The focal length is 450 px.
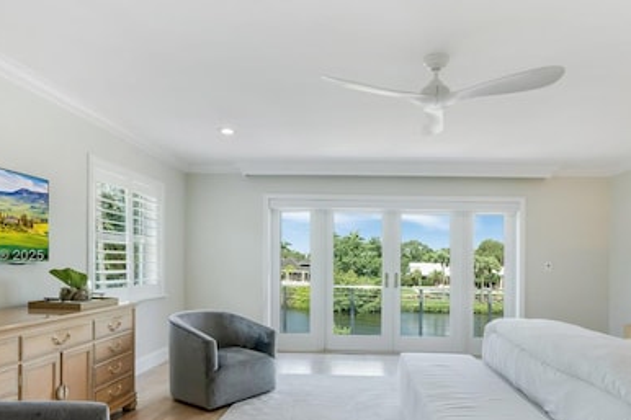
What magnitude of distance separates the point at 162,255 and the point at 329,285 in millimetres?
2160

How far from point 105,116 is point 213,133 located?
3.07 ft

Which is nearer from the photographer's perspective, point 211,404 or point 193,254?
point 211,404

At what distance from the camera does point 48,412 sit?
5.77ft

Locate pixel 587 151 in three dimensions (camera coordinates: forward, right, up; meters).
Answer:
(4.89, 3.09, 0.66)

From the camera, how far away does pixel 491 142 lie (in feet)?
15.4

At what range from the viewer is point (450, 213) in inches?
236

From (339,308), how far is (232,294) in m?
1.46

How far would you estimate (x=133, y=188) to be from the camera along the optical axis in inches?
197

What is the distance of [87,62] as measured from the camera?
124 inches

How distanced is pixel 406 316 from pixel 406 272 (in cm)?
61

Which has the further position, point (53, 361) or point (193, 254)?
point (193, 254)

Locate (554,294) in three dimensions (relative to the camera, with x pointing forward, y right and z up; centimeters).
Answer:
(564, 323, -115)

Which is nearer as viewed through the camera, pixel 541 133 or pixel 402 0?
pixel 402 0

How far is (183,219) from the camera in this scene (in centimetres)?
627

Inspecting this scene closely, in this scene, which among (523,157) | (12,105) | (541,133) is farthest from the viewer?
(523,157)

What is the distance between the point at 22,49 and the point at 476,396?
11.3 ft

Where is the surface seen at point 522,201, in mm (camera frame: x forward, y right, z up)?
(5783, 2779, 97)

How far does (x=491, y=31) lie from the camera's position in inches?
96.2

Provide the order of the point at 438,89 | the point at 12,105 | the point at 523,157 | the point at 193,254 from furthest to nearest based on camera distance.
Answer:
the point at 193,254 → the point at 523,157 → the point at 12,105 → the point at 438,89

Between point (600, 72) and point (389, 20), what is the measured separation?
157 cm

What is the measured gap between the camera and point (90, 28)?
269 centimetres

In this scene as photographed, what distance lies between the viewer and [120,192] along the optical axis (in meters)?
4.77
